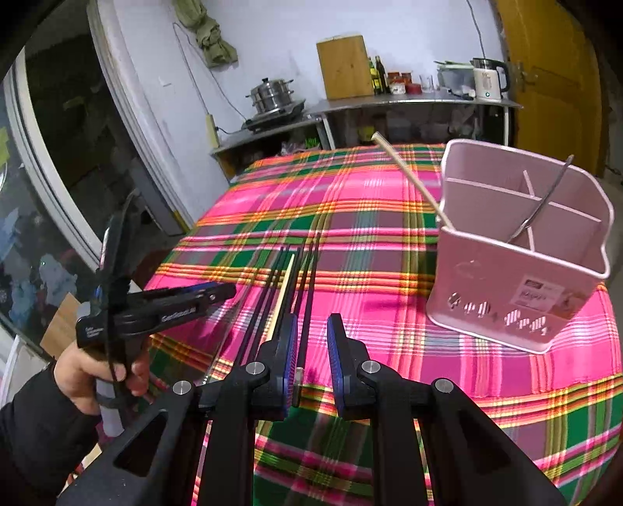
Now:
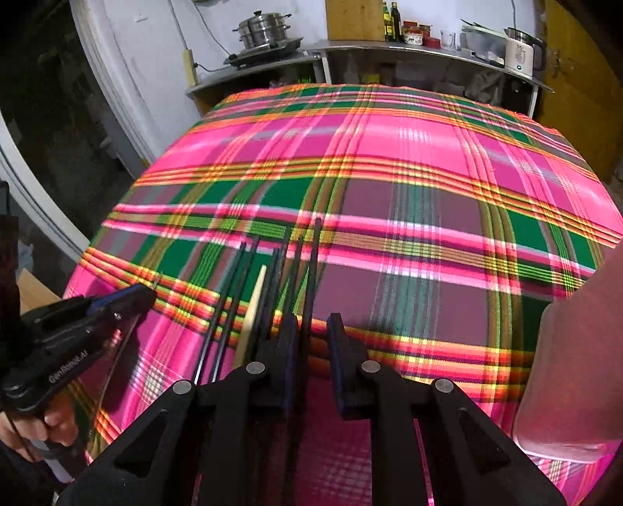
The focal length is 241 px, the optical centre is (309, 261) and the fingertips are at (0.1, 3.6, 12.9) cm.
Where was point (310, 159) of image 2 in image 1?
[314, 205]
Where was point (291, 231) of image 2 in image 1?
[305, 240]
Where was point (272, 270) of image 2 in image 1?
[297, 256]
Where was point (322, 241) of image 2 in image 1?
[321, 242]
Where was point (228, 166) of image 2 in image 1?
[266, 212]
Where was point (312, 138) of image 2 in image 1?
[315, 192]
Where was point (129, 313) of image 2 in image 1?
[221, 295]
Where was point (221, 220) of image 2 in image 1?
[268, 239]
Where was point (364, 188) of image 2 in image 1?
[341, 216]
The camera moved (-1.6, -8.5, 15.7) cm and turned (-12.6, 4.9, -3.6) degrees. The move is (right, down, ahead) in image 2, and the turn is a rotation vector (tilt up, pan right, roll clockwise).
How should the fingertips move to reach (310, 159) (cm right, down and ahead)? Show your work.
In image 1: (314, 205)
Lens distortion: too large to triangulate
Depth by eye ~ 20.6 cm
Right of the camera ~ 0.1 cm
Down from the camera ~ -9.3 cm
Offset = (right, down, depth) - fingertips = (0.1, -9.3, 20.6) - (0.1, 3.6, 12.9) = (0.0, -12.9, 7.7) cm
If I closed now, would that point be between the fingertips? no
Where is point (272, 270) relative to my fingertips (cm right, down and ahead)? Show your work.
In image 1: (297, 256)
Lens distortion: small
Corrected for the turn = (297, 256) rotated by (12.6, -4.9, 3.6) degrees = (278, 200)
Shift in y = 200 - 270 = -70 px
Pixels from centre = 200 - 261 = -61 px
Depth = (focal length * move down - pixels from centre * move ahead) / shift = (241 * (-8.5) - (-61) * 15.7) / (-70) = (-2048.5 - (-957.7)) / (-70) = -1090.8 / (-70) = 15.6 cm
Right of the camera = (x - centre x) * depth / focal length = (272 - 309) * 15.6 / 241 = -2.4 cm
Down from the camera = (y - centre y) * depth / focal length = (270 - 261) * 15.6 / 241 = 0.6 cm
Offset = (right, down, depth) - fingertips = (-2.4, 0.6, 15.6) - (0.1, 3.6, 12.9) = (-2.5, -3.0, 2.7) cm
If I closed now, would that point be between the fingertips? no
